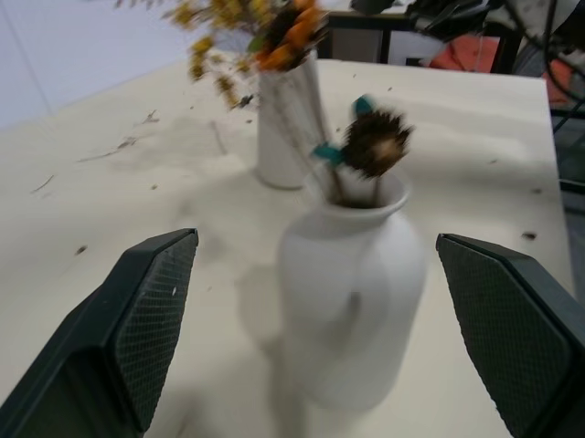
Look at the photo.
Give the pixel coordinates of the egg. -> I don't see the egg anywhere in the frame.
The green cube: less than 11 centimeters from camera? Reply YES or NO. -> I can't find the green cube in this picture.
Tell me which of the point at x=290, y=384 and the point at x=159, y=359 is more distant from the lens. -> That's the point at x=290, y=384.
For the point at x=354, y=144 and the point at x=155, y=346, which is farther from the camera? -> The point at x=354, y=144, it's more distant.
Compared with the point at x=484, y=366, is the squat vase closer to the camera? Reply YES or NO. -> NO
